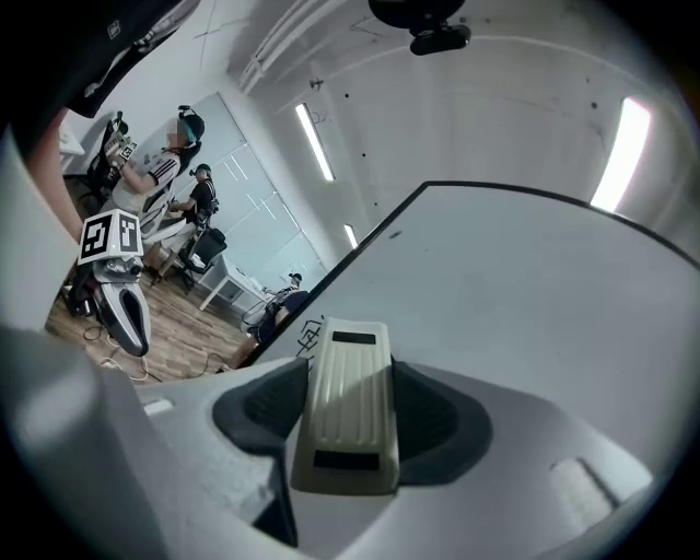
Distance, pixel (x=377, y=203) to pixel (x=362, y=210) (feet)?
1.4
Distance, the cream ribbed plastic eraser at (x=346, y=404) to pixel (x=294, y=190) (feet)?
13.6
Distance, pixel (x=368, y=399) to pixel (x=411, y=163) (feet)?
10.4
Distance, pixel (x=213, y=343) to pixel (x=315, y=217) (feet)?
11.7
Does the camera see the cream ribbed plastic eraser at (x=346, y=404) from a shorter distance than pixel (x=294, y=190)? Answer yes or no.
yes
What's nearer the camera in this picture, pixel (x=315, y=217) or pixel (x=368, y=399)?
pixel (x=368, y=399)
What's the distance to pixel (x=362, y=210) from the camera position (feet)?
12.3
